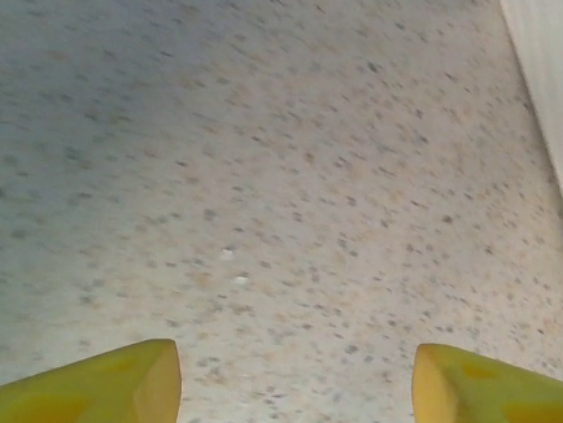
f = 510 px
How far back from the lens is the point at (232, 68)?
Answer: 20 cm
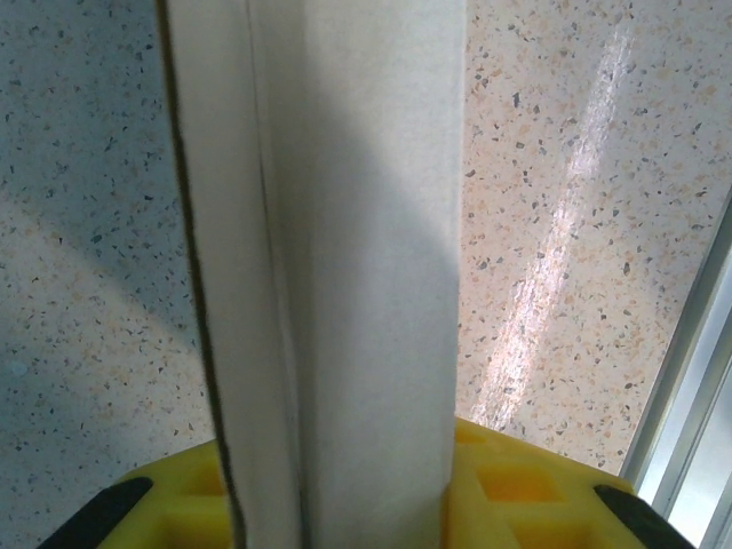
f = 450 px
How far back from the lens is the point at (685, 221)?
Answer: 19 cm
